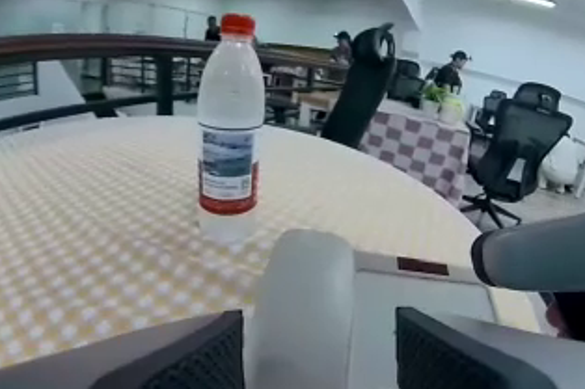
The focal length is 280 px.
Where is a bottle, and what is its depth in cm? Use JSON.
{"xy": [233, 79], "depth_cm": 23.1}
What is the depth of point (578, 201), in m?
3.154
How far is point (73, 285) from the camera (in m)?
0.183
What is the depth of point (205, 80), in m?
0.230
